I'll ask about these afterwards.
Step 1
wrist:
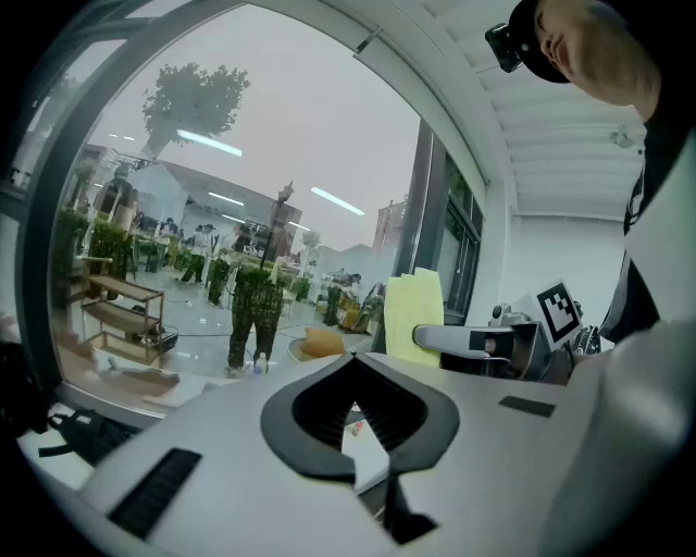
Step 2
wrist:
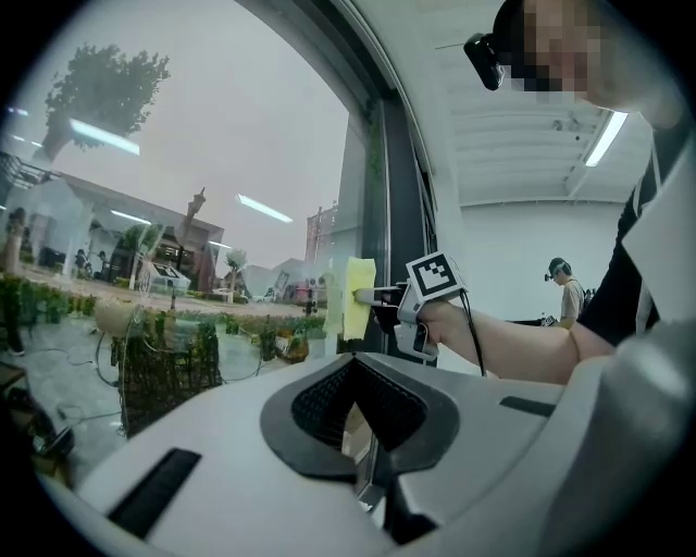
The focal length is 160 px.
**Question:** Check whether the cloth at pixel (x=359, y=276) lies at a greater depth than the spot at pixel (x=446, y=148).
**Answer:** no

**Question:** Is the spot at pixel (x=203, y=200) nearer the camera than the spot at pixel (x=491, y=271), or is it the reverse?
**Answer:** the spot at pixel (x=203, y=200)

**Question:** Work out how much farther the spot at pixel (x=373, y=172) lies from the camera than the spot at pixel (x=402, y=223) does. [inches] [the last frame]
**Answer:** about 4.3 inches

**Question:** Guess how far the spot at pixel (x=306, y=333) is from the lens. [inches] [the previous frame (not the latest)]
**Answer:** about 31.2 inches

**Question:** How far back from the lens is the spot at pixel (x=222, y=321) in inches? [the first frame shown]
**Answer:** about 23.5 inches

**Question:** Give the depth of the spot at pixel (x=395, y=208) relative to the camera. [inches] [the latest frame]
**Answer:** about 23.2 inches

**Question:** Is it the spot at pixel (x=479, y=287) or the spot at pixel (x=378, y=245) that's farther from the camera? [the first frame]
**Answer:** the spot at pixel (x=479, y=287)

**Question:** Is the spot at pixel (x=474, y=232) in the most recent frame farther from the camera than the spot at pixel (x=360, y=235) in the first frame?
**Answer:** yes

